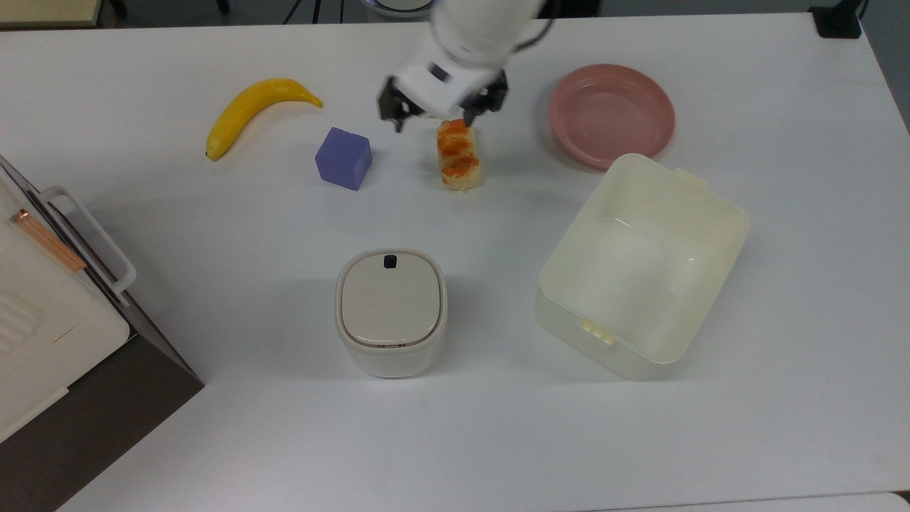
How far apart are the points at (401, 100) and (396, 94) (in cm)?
1.2
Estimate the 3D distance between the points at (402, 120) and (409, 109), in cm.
2.8
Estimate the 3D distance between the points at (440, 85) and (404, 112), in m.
0.15
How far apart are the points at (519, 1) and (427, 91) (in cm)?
12.9
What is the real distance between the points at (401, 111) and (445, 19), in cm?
18.9
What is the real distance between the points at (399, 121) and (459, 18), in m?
0.23
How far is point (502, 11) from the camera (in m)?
0.53
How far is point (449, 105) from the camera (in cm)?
61.1
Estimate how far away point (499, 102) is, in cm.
76.9
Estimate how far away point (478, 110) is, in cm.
78.1
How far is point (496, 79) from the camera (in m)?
0.74
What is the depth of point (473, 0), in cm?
52.7
